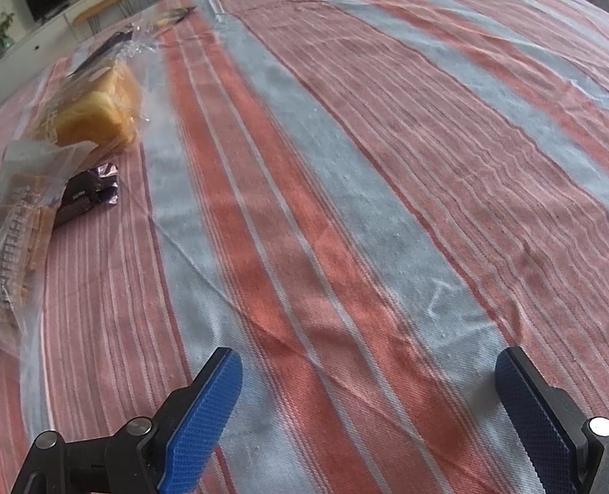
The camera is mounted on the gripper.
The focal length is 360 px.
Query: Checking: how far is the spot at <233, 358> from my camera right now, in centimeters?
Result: 11.3
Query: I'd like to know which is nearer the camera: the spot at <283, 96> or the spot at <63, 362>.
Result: spot at <63, 362>
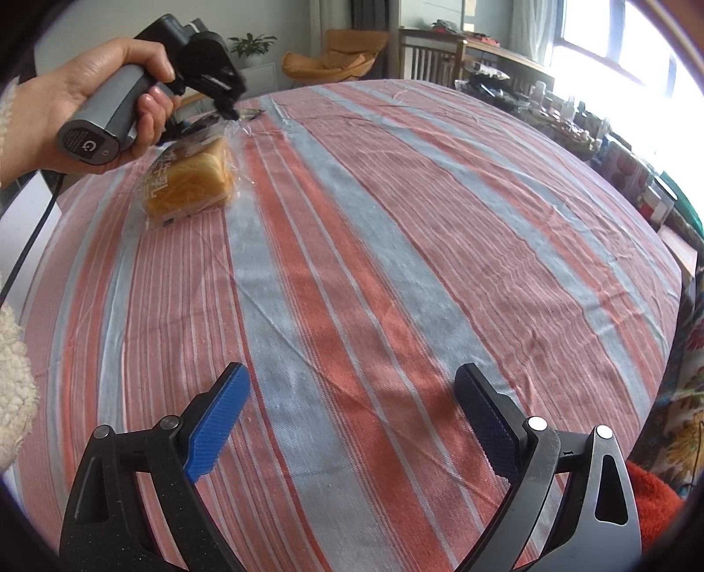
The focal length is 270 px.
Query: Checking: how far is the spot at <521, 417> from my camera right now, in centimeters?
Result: 6.8
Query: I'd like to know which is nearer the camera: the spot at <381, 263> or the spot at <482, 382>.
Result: spot at <482, 382>
